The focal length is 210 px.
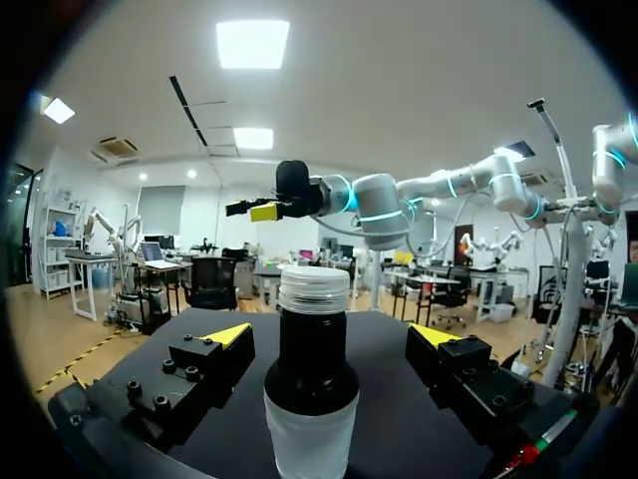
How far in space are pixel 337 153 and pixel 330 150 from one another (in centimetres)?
11.5

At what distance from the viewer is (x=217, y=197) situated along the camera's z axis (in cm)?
332.2

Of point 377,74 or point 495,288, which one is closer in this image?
point 377,74

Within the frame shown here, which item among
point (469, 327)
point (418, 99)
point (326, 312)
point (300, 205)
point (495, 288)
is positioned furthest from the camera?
point (495, 288)

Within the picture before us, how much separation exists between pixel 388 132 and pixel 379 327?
6.989 feet

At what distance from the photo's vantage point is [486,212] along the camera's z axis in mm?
4044

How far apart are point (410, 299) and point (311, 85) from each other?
399.5 centimetres

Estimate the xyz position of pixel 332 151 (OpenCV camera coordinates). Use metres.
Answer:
(0.098, -1.197, 2.513)

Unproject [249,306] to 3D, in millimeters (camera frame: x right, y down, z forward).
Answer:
(-969, 798, 2532)

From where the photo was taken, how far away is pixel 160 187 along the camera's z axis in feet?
10.02

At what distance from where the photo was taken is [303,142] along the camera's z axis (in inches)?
90.36

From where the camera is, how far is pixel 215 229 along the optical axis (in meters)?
3.30

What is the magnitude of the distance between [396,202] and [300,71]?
59.14 inches

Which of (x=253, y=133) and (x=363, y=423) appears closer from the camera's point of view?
(x=363, y=423)

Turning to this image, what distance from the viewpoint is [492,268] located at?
3003 millimetres

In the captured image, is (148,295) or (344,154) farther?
(344,154)

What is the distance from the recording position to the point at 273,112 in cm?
171.9

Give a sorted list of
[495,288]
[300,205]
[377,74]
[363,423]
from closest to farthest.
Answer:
[363,423] < [300,205] < [377,74] < [495,288]

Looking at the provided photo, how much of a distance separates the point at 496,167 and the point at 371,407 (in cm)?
66.7

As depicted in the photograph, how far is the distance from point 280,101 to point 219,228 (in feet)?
8.07

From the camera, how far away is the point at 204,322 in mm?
458

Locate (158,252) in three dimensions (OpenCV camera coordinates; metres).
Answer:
(-1.665, 0.079, 1.628)

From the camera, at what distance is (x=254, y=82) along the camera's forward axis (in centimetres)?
128.3
